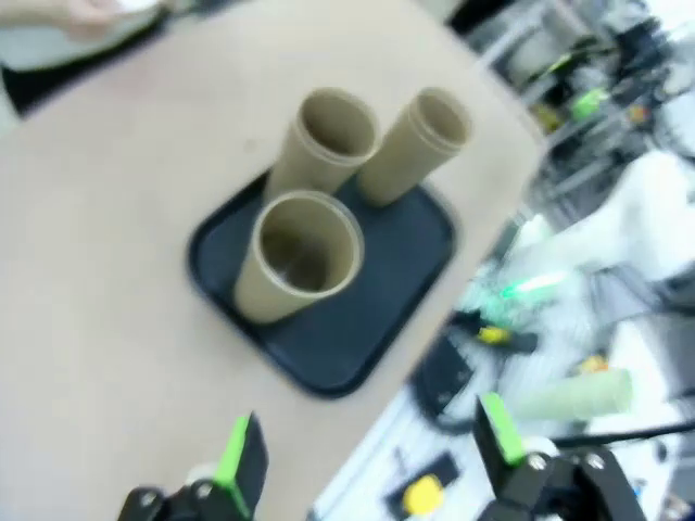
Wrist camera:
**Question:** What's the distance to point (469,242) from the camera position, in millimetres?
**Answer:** about 599 mm

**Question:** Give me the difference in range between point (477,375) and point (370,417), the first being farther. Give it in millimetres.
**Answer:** about 263 mm

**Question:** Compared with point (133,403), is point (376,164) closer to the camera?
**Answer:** no

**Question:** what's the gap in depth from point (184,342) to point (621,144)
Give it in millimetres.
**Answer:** about 1318 mm

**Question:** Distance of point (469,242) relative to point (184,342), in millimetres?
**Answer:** about 439 mm

